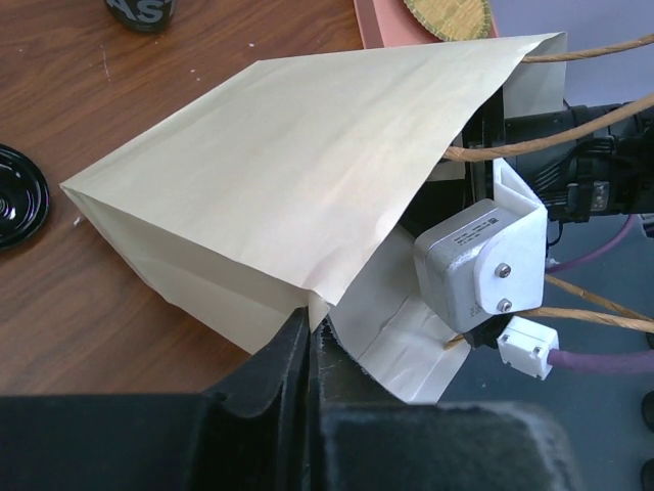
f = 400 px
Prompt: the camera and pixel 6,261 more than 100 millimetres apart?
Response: yes

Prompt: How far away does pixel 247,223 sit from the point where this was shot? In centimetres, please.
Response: 15.5

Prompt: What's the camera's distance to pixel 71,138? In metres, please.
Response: 0.358

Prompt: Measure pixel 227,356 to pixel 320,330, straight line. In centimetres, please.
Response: 28.1

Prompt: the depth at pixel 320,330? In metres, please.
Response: 0.116

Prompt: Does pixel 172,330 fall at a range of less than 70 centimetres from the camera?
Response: yes

